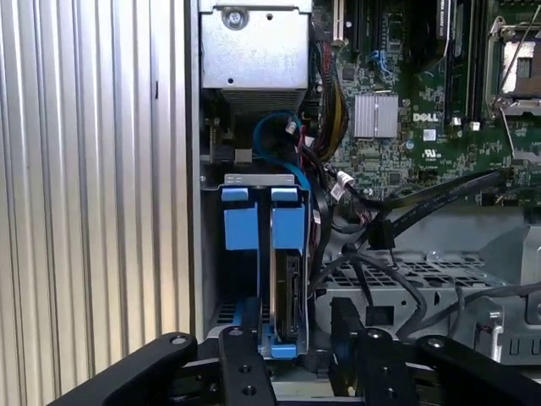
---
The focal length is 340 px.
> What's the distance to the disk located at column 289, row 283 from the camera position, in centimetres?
22.2 cm
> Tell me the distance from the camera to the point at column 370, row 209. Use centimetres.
34.2 cm
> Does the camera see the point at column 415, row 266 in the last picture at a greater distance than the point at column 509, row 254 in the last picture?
Yes
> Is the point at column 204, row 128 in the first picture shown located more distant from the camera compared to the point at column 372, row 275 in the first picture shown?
No
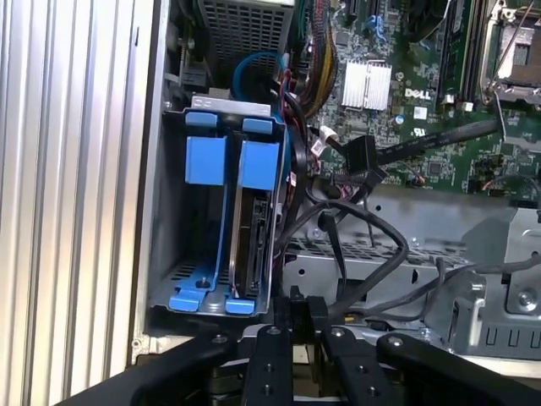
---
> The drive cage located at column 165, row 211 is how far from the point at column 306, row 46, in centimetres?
20.5 cm
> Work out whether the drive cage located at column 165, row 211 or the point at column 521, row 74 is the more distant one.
The point at column 521, row 74
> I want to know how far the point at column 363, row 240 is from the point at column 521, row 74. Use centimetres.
22.7 cm
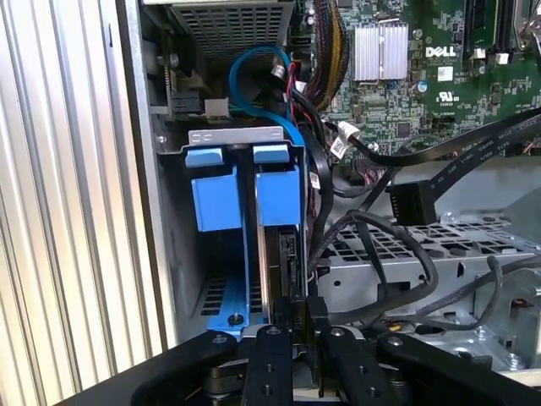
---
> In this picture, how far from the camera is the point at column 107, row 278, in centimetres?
32.8 cm
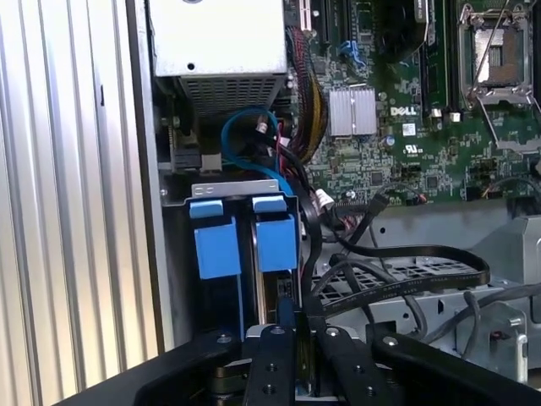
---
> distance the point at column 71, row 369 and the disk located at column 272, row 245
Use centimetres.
27.0 cm
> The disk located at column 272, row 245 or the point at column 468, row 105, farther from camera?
The point at column 468, row 105
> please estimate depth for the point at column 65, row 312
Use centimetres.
30.9 cm
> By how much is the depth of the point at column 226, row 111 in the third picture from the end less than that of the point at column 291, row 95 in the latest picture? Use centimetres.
11.3 cm
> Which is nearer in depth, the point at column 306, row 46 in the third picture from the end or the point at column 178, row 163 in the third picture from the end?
The point at column 178, row 163 in the third picture from the end
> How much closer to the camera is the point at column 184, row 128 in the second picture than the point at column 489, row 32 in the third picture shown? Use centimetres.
5.8 cm
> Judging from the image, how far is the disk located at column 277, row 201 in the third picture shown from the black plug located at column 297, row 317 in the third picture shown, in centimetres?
5.5 cm
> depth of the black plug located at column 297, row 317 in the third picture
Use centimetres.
15.3 cm
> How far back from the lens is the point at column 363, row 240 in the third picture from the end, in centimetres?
33.4 cm
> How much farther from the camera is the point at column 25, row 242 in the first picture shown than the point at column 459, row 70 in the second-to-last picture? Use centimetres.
8.0 cm
